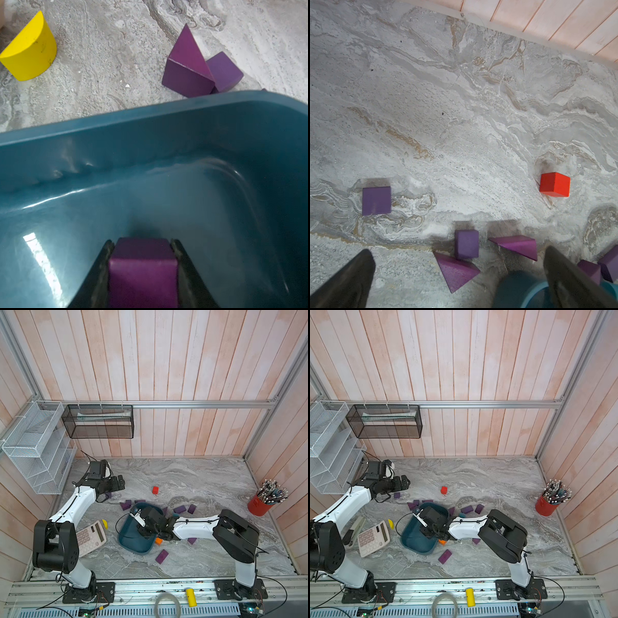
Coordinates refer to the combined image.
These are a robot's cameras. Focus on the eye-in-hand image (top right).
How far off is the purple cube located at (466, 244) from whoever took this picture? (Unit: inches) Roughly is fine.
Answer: 9
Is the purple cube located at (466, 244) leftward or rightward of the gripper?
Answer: right
